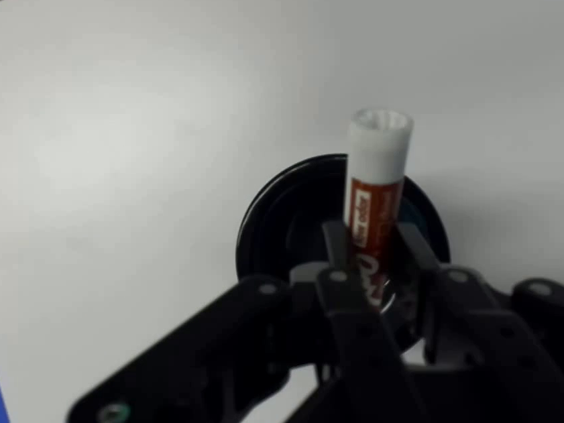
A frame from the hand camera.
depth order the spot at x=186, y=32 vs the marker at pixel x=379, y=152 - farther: The spot at x=186, y=32
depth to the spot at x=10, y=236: 353 mm
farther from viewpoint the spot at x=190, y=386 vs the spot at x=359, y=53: The spot at x=359, y=53
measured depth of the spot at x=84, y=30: 341 mm
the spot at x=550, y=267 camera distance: 314 mm
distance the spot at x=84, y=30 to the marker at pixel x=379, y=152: 279 mm
